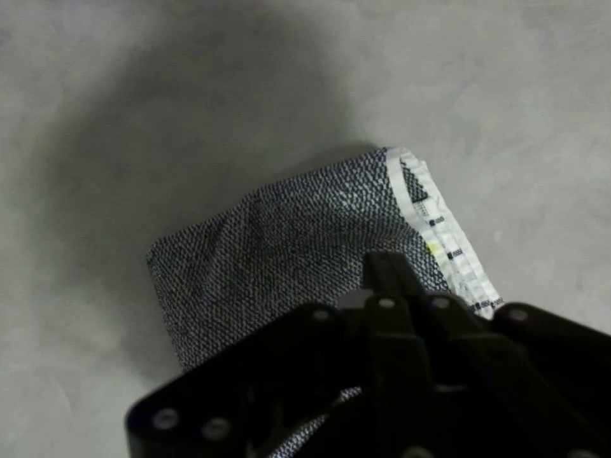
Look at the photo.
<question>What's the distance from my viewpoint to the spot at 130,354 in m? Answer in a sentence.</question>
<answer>From the look of it, the spot at 130,354 is 0.347 m from the camera.</answer>
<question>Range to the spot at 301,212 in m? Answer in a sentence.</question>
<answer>From the viewpoint of this photo, the spot at 301,212 is 0.319 m away.</answer>
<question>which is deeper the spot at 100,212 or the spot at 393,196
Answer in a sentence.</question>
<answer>Seen from the camera, of the spot at 100,212 and the spot at 393,196 the further one is the spot at 100,212.</answer>
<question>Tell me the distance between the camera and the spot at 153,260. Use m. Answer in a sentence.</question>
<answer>Relative to the camera, the spot at 153,260 sits at a depth of 0.329 m.</answer>
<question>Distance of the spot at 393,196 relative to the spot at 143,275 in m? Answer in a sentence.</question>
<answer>The distance from the spot at 143,275 to the spot at 393,196 is 0.196 m.</answer>
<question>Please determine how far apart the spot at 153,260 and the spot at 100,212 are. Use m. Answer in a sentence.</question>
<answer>Going straight from the spot at 153,260 to the spot at 100,212 covers 0.073 m.</answer>
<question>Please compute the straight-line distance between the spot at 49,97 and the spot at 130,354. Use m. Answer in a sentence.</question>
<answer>The segment joining the spot at 49,97 and the spot at 130,354 has a length of 0.219 m.</answer>
